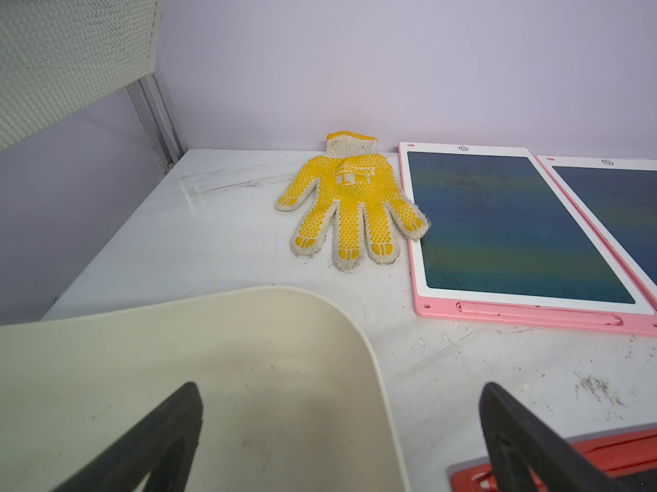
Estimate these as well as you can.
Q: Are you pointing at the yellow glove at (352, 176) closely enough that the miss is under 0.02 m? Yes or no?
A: yes
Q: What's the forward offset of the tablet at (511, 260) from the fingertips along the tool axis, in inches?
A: 6.2 in
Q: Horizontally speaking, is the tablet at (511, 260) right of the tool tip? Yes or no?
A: yes
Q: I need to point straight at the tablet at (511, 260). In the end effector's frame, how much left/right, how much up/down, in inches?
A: right 6.0 in / down 1.6 in
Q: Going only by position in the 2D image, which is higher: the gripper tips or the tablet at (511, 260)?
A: the tablet at (511, 260)
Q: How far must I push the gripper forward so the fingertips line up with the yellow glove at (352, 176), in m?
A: 0.280 m
